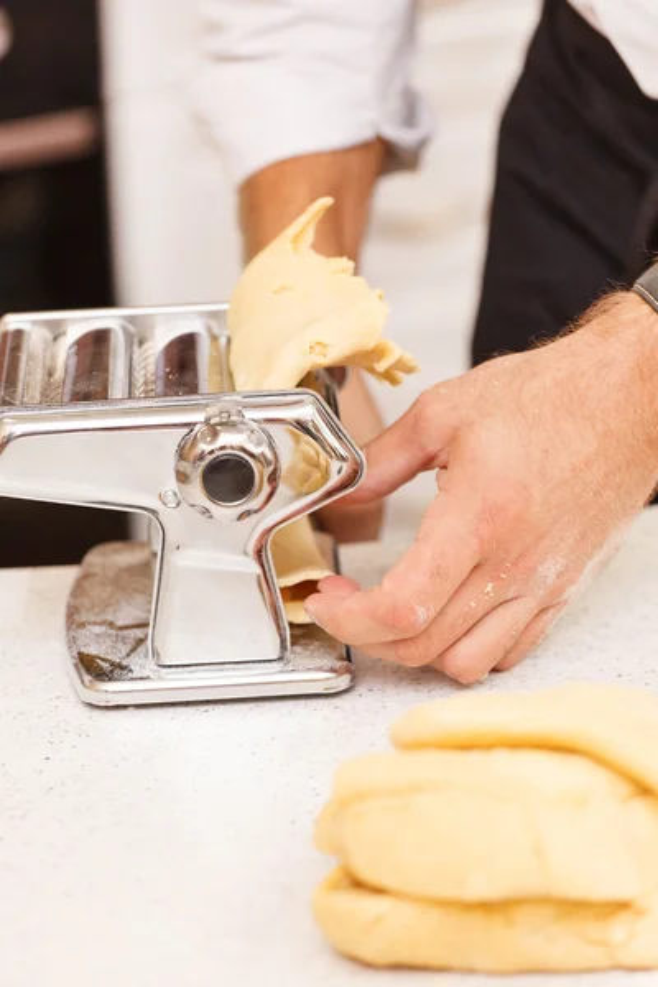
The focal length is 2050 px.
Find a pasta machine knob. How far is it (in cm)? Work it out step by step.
Location: (227, 468)
Endpoints: (226, 415), (229, 518)
Span in pixels = √((229 - 226)² + (518 - 415)²) = 103 px
True span ≈ 4.4 cm
Depth = focal length × true span / span in pixels = 2050 × 4.4 / 103 = 87.6 cm
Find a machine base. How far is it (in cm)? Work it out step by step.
Location: (152, 683)
Endpoints: (66, 614), (342, 690)
Span in pixels = √((342 - 66)² + (690 - 614)²) = 286 px
True span ≈ 13.0 cm
Depth = focal length × true span / span in pixels = 2050 × 13.0 / 286 = 93.2 cm
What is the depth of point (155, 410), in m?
0.864
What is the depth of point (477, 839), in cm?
74.1
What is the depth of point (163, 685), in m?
0.914
